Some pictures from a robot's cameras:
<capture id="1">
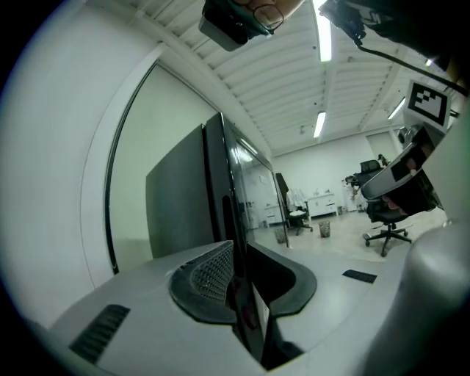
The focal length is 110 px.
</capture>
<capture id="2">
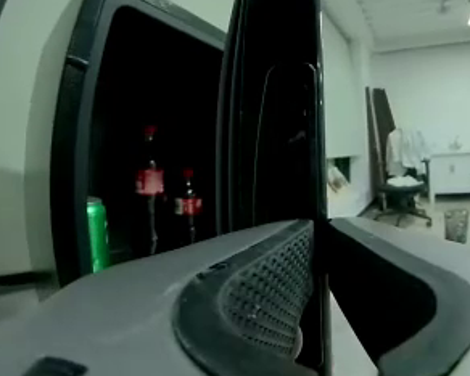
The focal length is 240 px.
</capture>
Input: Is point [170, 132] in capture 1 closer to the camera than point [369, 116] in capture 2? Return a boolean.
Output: True
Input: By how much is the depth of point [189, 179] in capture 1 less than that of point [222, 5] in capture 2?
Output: 95.1 cm.
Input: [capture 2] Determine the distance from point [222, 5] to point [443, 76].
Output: 390.0 cm.
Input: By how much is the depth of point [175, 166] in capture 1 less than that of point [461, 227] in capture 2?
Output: 135.7 cm.
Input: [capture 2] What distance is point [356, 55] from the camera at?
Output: 288.3 cm.
